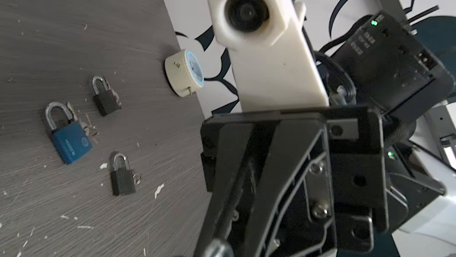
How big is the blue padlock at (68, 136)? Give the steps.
Physical span ≈ 6.5 cm
Edge pixels: (49, 103), (80, 157)
Apparent span = √((80 - 49)² + (157 - 103)²) = 62 px
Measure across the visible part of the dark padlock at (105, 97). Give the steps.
Physical span ≈ 5.5 cm
Edge pixels: (95, 76), (112, 112)
Apparent span = √((112 - 95)² + (112 - 76)²) = 40 px
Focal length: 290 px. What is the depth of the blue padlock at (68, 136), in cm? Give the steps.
Distance = focal length × physical span / apparent span = 290 × 6.5 / 62 = 30.4 cm
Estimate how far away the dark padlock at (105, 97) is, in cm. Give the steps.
Distance = focal length × physical span / apparent span = 290 × 5.5 / 40 = 39.9 cm
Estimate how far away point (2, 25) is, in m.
0.298
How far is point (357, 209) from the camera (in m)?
0.149
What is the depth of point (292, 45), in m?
0.148
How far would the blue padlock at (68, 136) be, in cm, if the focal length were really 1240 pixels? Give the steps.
Distance = focal length × physical span / apparent span = 1240 × 6.5 / 62 = 130.0 cm
